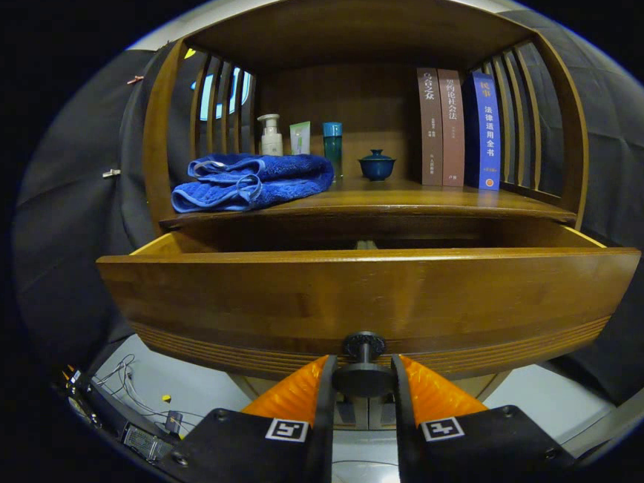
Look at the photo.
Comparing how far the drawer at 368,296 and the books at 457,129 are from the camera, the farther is the books.
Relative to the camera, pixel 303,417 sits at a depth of 7.3 cm.
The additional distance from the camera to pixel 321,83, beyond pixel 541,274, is 37.4 cm.
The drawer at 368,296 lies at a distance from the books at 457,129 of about 37.1 cm.
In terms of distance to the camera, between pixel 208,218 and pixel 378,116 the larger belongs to pixel 378,116.
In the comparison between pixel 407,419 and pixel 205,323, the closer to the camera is pixel 407,419.
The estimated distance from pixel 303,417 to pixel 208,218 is 24.4 cm.
